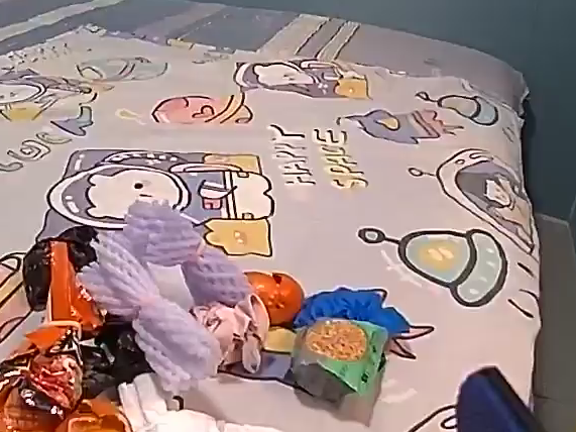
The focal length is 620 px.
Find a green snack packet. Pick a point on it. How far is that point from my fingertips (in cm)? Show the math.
Where the fingertips would meet: at (203, 369), depth ≈ 13.1 cm
Green snack packet: at (335, 352), depth ≈ 43.6 cm
Forward = object depth − fingertip depth = 43.6 − 13.1 = 30.5 cm
Right of the fingertips ≈ 9.5 cm
Down from the fingertips ≈ 7.0 cm
Distance = √(forward² + right² + down²) = √(30.5² + 9.5² + 7.0²) = 32.7 cm
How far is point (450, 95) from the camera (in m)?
1.15
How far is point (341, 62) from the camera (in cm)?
134.7
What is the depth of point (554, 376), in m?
1.13
